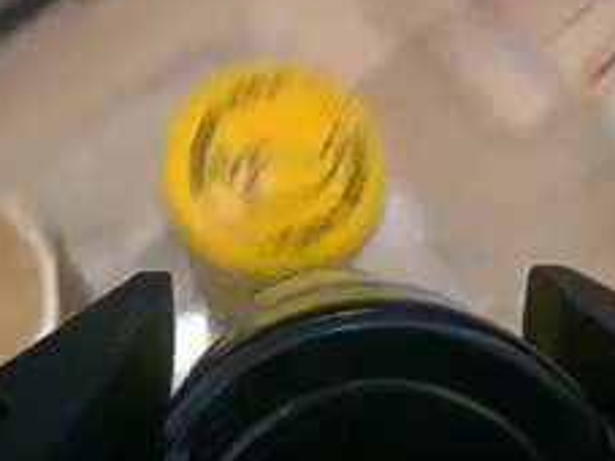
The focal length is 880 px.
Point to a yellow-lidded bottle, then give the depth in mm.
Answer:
[272,169], 189 mm

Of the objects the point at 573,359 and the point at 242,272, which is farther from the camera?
the point at 242,272

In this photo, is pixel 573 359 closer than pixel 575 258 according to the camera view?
Yes

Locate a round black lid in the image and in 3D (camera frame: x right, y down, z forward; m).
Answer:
[386,451], at (0.006, 0.018, 0.072)

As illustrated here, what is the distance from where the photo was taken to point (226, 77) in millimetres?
196

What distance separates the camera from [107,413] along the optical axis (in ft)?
0.25

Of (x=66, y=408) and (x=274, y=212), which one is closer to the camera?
(x=66, y=408)

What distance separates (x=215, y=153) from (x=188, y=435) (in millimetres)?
123

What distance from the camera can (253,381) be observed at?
0.07m

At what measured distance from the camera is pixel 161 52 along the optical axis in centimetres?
31.8

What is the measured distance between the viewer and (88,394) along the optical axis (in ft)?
0.24

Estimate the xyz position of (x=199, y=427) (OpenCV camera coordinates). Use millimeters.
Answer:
(-9, 16, 72)

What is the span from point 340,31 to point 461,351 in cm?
26.5

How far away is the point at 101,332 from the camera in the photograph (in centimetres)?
8.6

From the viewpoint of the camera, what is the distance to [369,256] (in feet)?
0.99

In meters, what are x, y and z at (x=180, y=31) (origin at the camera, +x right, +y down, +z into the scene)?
(-0.047, -0.074, 0.321)

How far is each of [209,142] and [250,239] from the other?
2.3cm

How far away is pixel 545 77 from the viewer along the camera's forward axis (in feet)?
1.06
